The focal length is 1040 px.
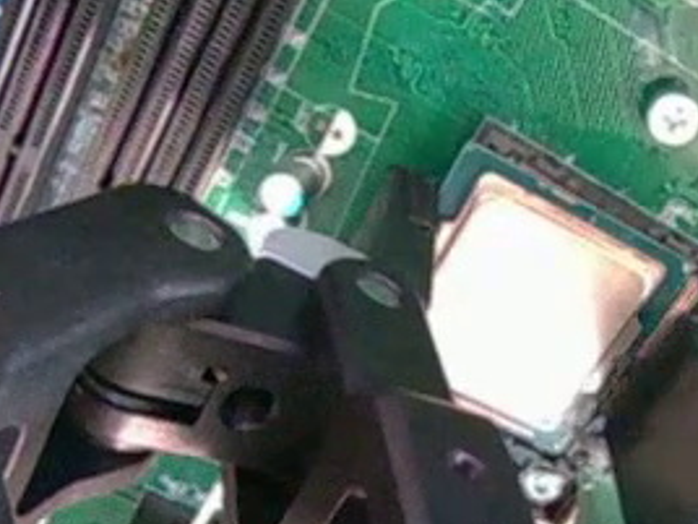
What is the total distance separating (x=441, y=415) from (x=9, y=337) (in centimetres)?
3.6

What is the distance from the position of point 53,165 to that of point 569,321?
7.6 centimetres

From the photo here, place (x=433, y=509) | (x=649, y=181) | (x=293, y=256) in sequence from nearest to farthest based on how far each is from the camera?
1. (x=433, y=509)
2. (x=293, y=256)
3. (x=649, y=181)

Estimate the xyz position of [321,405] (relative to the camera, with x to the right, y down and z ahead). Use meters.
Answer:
(-0.003, 0.015, 0.104)

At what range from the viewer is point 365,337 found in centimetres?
10.2

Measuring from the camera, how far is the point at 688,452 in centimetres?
13.2

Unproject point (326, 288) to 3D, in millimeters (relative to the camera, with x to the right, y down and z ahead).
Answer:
(-2, 3, 109)

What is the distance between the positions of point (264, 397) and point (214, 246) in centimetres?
1.6

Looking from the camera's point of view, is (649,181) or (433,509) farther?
(649,181)

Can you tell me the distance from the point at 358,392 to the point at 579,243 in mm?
59

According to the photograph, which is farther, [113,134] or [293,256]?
[113,134]

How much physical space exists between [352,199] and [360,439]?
0.07 metres

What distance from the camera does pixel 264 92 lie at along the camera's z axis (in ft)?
0.48

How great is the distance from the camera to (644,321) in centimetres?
14.5

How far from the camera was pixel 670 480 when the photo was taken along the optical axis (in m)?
0.13

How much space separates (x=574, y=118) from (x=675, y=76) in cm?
1.5

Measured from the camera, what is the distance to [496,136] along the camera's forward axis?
5.66 inches

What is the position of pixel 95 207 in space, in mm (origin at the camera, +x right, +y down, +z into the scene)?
(-25, -5, 106)

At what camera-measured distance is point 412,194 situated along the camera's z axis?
0.14m

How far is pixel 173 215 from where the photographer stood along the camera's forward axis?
11.0 cm

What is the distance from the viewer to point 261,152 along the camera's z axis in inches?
5.94

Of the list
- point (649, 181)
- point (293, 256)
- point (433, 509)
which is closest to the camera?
point (433, 509)

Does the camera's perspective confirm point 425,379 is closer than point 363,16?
Yes
